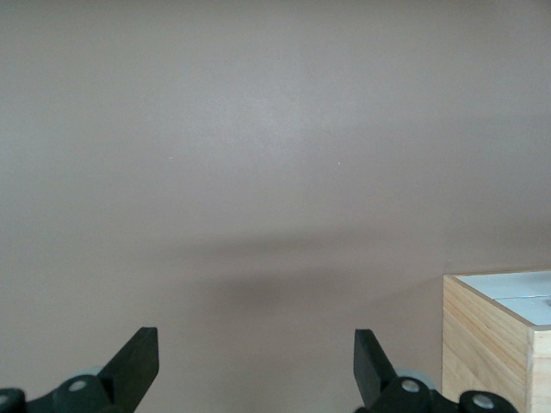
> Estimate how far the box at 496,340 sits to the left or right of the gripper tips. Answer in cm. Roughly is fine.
Right 30 centimetres
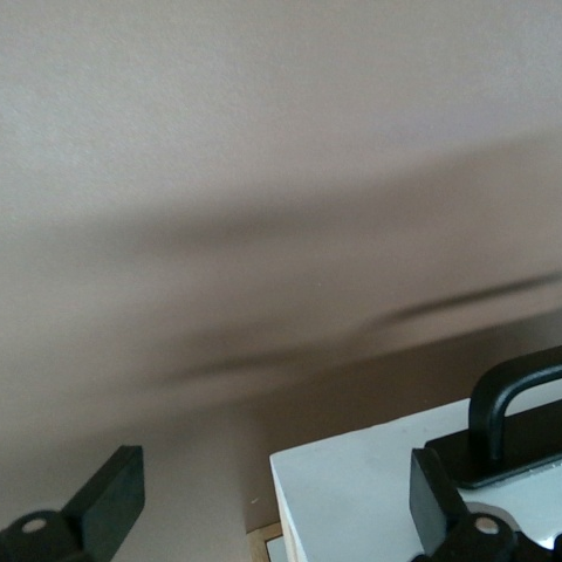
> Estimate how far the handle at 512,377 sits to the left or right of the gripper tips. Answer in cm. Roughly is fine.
Right 9 centimetres
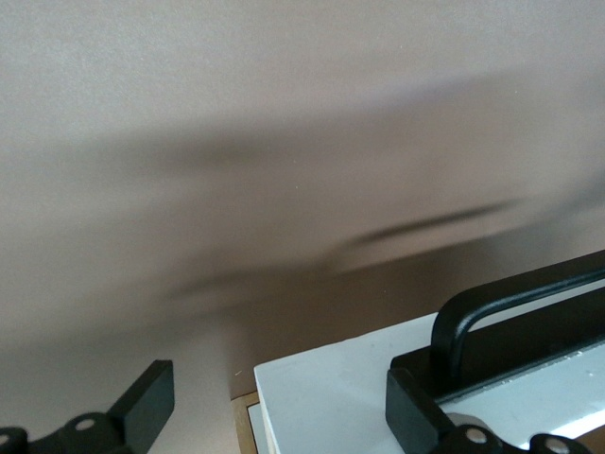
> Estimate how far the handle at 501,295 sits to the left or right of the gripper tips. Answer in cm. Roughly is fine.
Right 10 centimetres
